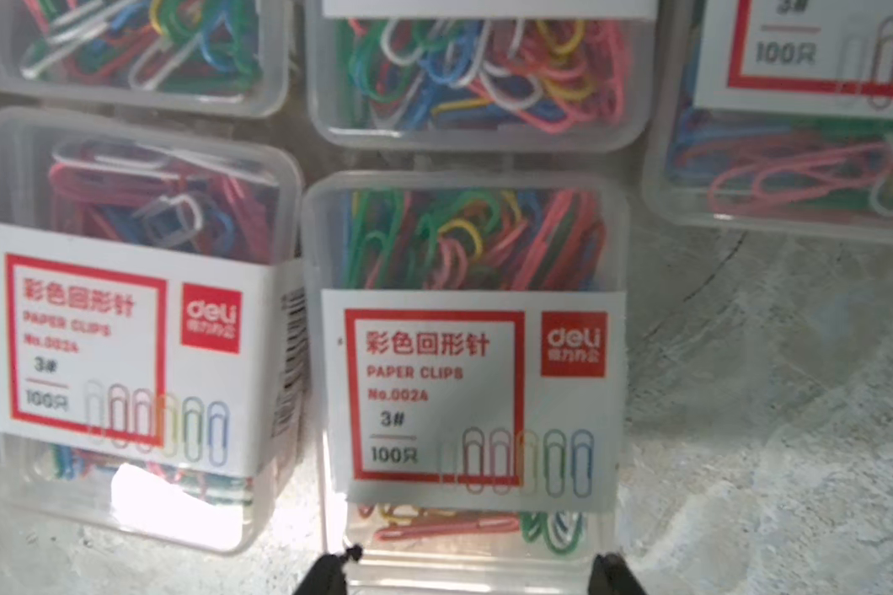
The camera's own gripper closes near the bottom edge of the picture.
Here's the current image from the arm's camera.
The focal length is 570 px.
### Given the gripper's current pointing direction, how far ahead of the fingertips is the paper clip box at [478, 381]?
0.011 m

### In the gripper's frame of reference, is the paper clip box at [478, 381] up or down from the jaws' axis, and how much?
up: 0.033 m

